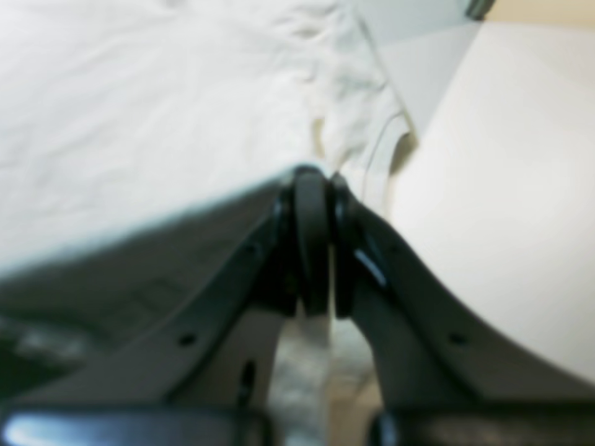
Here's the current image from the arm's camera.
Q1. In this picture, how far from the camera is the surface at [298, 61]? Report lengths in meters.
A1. The surface at [298, 61] sits about 0.341 meters away.

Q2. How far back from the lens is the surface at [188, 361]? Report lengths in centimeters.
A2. Depth: 5.5 centimeters.

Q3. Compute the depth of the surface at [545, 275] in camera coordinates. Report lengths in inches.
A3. 10.3 inches, roughly.

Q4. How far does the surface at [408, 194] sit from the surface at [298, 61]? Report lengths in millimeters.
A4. That's roughly 175 millimeters.

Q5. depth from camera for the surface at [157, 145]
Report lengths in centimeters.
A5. I'd estimate 29.7 centimeters.

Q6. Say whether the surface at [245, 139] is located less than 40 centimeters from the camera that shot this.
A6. yep

